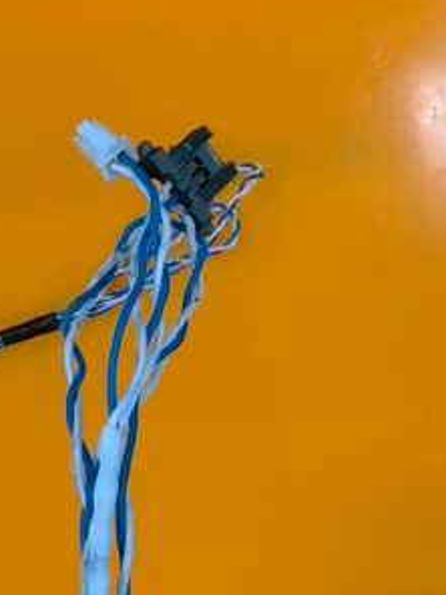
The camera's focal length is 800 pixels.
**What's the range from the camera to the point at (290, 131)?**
0.259 m

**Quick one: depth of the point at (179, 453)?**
0.259 m

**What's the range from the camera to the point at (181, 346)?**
0.256 m

